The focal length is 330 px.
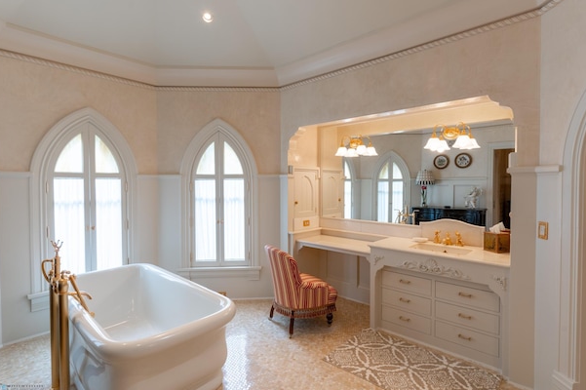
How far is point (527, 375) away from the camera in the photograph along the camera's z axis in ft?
8.19

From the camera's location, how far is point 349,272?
450cm

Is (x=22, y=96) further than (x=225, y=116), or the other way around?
(x=225, y=116)

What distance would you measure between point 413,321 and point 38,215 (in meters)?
4.05

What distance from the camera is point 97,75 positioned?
3870mm

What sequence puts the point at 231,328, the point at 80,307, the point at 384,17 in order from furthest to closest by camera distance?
the point at 231,328 > the point at 384,17 > the point at 80,307

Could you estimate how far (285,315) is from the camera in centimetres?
349

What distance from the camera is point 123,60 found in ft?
13.0

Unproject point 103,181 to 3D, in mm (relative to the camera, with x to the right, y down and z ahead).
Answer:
(-2299, -160, 4014)

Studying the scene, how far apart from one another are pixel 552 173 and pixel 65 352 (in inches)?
145

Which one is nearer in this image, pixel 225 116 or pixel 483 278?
pixel 483 278

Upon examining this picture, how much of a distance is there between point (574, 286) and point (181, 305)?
3111 millimetres

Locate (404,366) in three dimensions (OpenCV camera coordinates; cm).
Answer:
(97, 149, 284)

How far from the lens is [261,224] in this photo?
14.7 feet

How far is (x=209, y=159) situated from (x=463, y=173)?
10.3 ft

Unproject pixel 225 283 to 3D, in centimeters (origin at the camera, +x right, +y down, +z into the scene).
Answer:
(-92, 121, 449)

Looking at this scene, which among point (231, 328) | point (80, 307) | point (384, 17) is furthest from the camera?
point (231, 328)

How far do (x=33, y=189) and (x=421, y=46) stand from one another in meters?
4.16

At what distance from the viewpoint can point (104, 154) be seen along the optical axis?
4.01 metres

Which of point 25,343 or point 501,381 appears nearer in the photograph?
point 501,381

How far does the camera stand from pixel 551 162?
7.55 feet

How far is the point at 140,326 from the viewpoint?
343 centimetres

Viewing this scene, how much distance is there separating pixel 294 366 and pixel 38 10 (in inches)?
163
